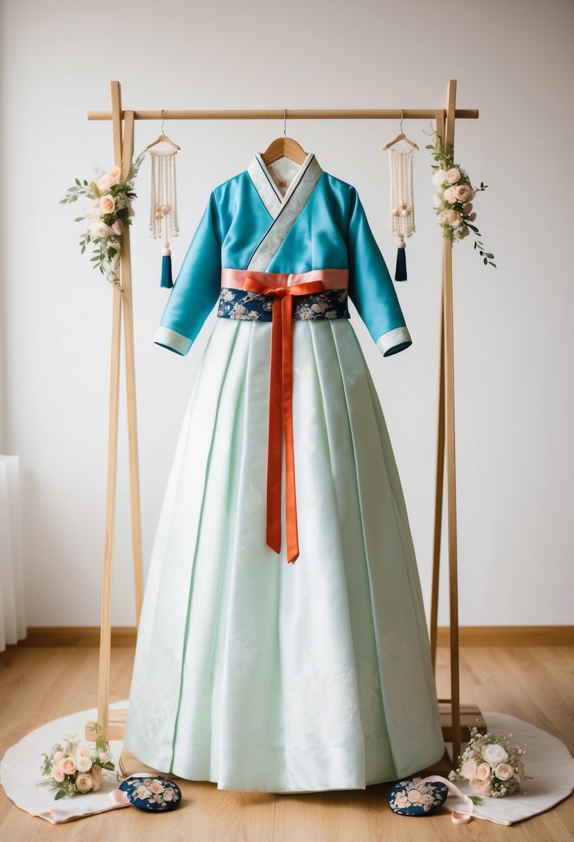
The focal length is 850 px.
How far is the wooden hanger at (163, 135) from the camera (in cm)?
249.0
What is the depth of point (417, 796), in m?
2.23
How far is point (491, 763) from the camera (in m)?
2.32
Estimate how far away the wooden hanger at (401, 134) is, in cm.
249.4
